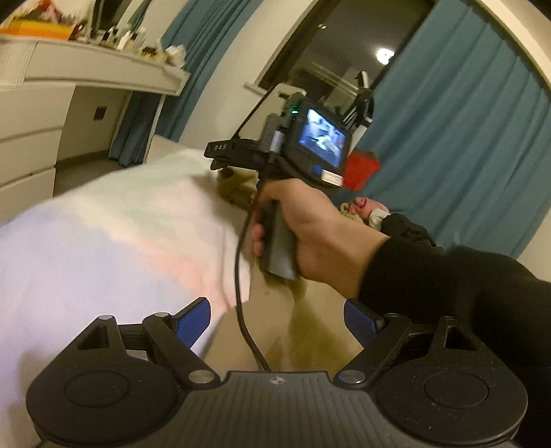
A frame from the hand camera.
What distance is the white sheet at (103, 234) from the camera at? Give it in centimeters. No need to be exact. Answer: Roughly 19 cm from the viewpoint.
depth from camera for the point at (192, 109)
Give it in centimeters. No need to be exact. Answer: It's about 140 cm away.
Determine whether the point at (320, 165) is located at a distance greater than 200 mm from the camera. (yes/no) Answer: Yes
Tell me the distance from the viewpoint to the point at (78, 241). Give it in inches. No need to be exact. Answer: Close to 7 in.
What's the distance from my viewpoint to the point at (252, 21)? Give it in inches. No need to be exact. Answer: Its depth is about 47 in.
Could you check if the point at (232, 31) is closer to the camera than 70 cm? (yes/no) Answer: No
